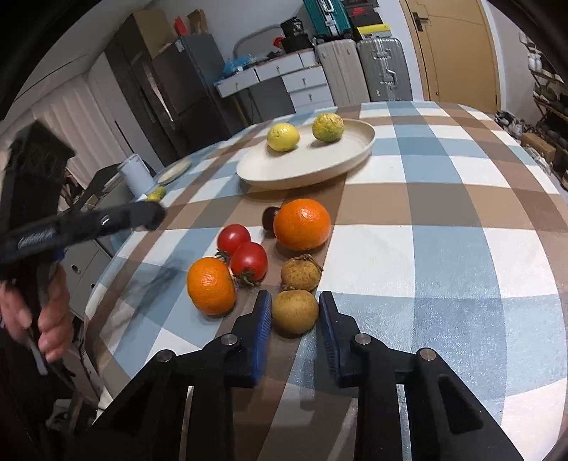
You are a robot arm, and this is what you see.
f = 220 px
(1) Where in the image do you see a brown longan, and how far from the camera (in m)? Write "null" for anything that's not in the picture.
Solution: (x=294, y=311), 0.12 m
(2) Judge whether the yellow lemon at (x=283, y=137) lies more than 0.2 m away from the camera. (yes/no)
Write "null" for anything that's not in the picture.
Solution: yes
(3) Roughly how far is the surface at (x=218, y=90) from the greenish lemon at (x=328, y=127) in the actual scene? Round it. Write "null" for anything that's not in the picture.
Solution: Measured point to point, the surface at (x=218, y=90) and the greenish lemon at (x=328, y=127) are 2.00 m apart.
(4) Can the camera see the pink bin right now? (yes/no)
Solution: no
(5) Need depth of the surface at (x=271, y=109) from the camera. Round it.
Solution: The distance from the camera to the surface at (x=271, y=109) comes out to 2.09 m.
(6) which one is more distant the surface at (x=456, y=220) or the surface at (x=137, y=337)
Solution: Between the surface at (x=137, y=337) and the surface at (x=456, y=220), the one that lies farther from the camera is the surface at (x=137, y=337).
